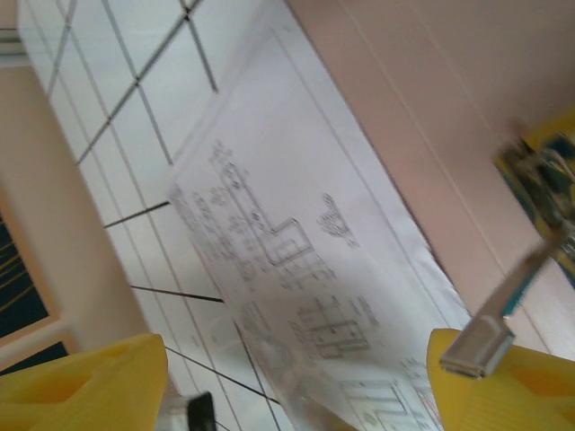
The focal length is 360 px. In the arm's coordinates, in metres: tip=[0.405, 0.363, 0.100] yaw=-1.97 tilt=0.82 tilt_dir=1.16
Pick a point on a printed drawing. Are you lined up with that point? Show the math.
Printed drawing: at (332, 222)
Going straight down, the gripper lands at: (440, 241)
Offset right in the image ~ -0.055 m
Offset up in the image ~ -0.010 m (measured in the arm's xy plane; from this camera angle, the point appears above the landing spot)
Image right, in the arm's axes = (cos(yaw), sin(yaw)) = (cos(-1.97), sin(-1.97)) = (-0.389, -0.921)
Image up, in the arm's axes = (-sin(yaw), cos(yaw)) = (0.921, -0.389)
Move = offset right * image right + offset up * image up = -0.055 * (-0.389, -0.921) + (-0.010) * (0.921, -0.389) = (0.012, 0.055) m
Target = tip + move = (0.405, 0.363) + (0.012, 0.055) = (0.417, 0.418) m
Distance to move = sqrt(0.012**2 + 0.055**2) = 0.056 m
Lined up (within 0.02 m)? 0.056 >= 0.02, so no
